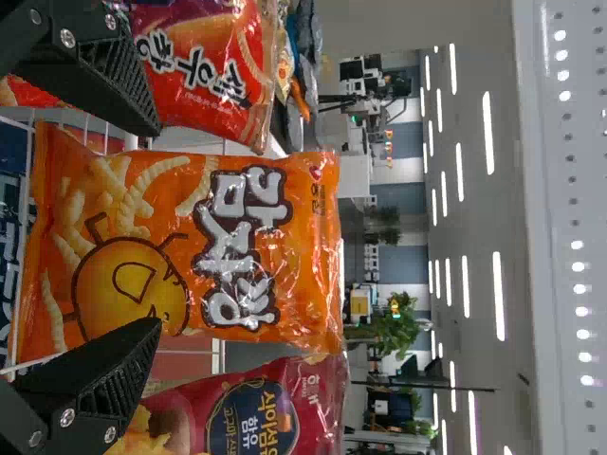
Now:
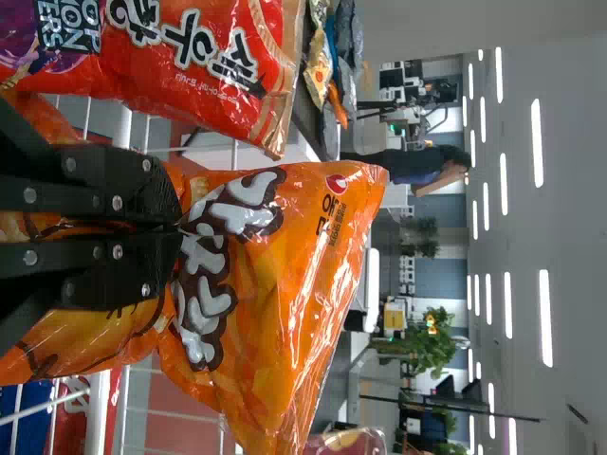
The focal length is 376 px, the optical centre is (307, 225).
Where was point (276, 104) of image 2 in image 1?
[259, 113]
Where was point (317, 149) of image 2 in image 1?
[282, 142]
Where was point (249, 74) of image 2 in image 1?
[240, 92]
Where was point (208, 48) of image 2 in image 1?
[209, 74]
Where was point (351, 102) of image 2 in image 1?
[313, 97]
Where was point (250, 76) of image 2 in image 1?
[240, 93]
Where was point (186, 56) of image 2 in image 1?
[193, 80]
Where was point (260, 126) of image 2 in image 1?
[248, 130]
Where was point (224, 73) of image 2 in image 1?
[221, 92]
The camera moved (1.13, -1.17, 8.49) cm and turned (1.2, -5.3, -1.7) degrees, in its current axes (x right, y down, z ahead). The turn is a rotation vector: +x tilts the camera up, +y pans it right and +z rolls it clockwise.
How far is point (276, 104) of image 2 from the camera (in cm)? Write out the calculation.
Match in image 1: (259, 113)
Lens distortion: small
Corrected for the turn = (259, 113) rotated by (-1.2, 5.3, 1.7) degrees = (297, 121)
Parallax in x = 297 - 276 = 21 px
Pixels from centre = 297 - 307 = -10 px
Depth = (focal length × move right - pixels from centre × move ahead) / parallax = (376 × 1.13 - (-10) × 8.49) / 21 = (424.88 - (-84.9)) / 21 = 509.78 / 21 = 24.3 cm
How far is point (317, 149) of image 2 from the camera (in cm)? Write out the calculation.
Match in image 1: (282, 142)
Lens distortion: small
Corrected for the turn = (282, 142) rotated by (-1.2, 5.3, 1.7) degrees = (319, 150)
Parallax in x = 319 - 317 = 2 px, too small to triangulate
Depth ≈ 149.9 cm
